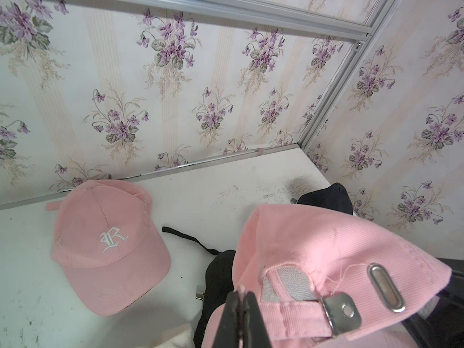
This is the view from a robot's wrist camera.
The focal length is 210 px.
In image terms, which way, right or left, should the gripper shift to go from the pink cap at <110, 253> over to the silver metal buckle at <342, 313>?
Right.
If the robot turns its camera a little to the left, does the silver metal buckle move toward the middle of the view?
No.
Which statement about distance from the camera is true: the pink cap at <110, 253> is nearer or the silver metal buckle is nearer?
The silver metal buckle is nearer.
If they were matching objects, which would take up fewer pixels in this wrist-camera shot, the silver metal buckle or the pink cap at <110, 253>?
The pink cap.
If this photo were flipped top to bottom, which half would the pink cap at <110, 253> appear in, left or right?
Left.
